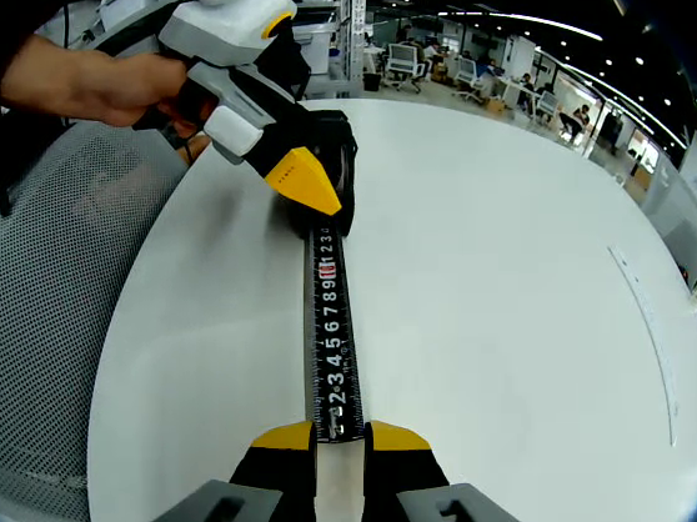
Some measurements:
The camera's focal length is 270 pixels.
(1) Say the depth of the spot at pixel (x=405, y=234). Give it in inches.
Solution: 8.4 in
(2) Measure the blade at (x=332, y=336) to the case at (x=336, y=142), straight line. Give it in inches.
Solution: 5.3 in
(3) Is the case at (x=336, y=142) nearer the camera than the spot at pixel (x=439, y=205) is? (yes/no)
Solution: yes
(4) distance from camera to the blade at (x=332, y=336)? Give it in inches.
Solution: 5.1 in
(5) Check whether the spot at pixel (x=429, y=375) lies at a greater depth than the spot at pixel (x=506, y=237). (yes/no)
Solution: no
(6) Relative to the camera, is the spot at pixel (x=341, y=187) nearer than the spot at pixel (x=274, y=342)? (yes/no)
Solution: no
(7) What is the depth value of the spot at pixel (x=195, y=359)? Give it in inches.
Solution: 5.4 in
